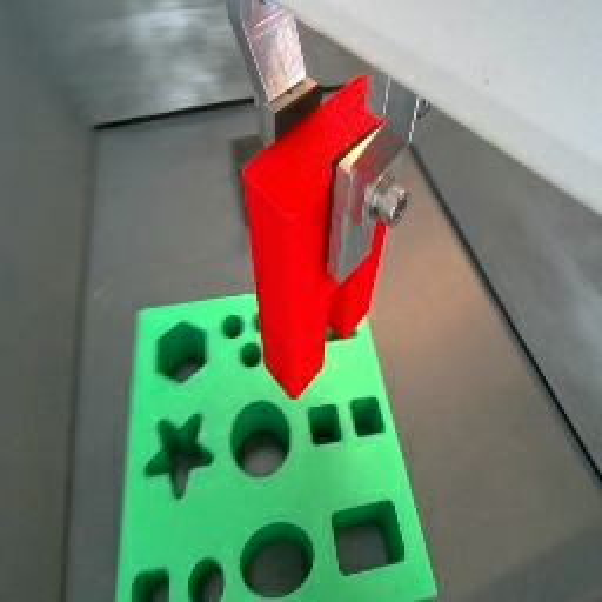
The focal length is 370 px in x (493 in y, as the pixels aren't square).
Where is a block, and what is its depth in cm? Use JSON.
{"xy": [241, 485], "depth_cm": 29.8}
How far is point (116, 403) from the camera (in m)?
0.379
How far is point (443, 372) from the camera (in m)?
0.408
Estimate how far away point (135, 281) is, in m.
0.455
